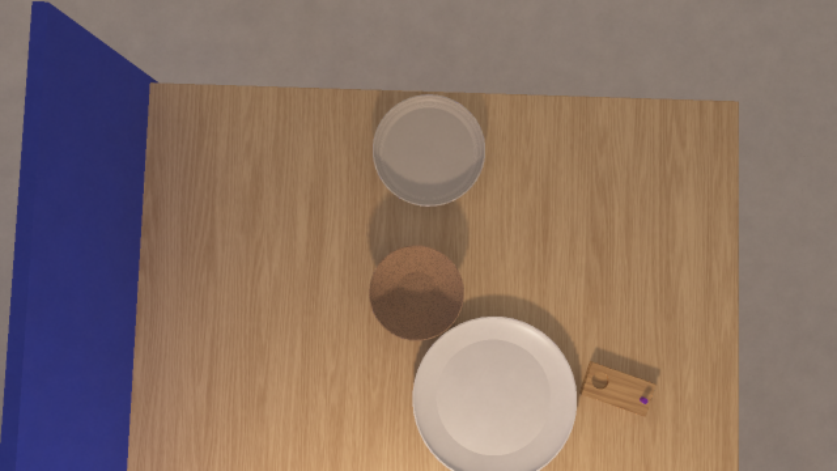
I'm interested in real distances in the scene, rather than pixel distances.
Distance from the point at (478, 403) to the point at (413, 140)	17.6 in
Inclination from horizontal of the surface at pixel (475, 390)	0°
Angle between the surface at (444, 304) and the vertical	51°
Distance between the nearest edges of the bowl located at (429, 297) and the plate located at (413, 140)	2.8 in
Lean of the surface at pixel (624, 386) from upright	90°
